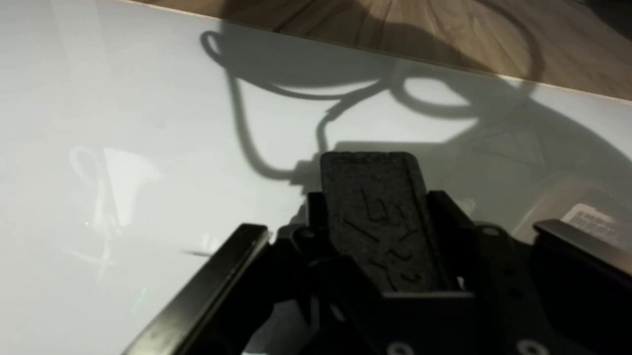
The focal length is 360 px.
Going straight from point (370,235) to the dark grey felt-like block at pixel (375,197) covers 2.1 cm.
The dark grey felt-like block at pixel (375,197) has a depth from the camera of 16.3 cm.
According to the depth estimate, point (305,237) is 12.1 cm from the camera.
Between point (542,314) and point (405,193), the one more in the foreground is point (542,314).
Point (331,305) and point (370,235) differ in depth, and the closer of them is point (331,305).
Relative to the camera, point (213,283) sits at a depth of 9.7 cm.
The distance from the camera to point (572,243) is 11.6 cm.
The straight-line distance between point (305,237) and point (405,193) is 6.4 cm.
